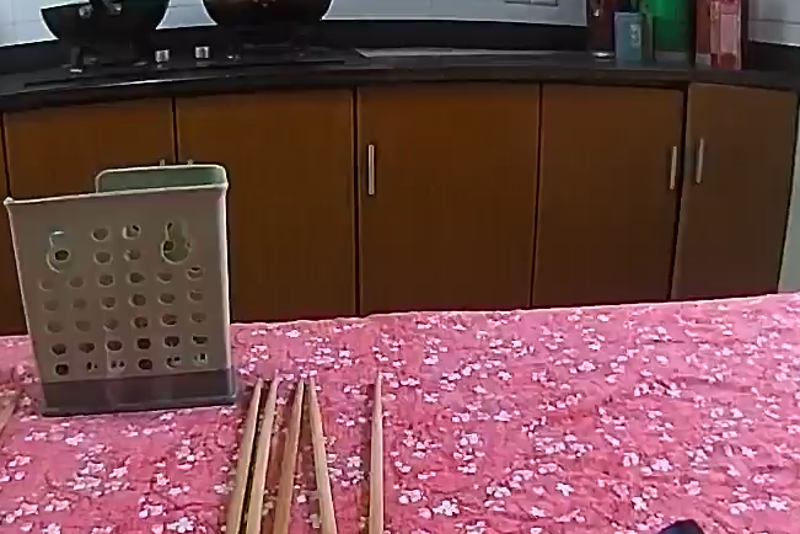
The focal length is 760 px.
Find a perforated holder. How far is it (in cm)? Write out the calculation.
Pixel: (125, 290)
Edge pixels: (22, 296), (227, 283)
Apparent size = √((227 - 22)² + (296 - 283)²) = 205 px
Real size ≈ 12.8 cm
Distance = focal length × real size / apparent size = 760 × 12.8 / 205 = 47.5 cm
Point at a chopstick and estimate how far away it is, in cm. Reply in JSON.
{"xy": [289, 458], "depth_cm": 41.4}
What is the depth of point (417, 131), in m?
1.60
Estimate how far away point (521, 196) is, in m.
1.68
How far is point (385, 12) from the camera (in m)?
2.04
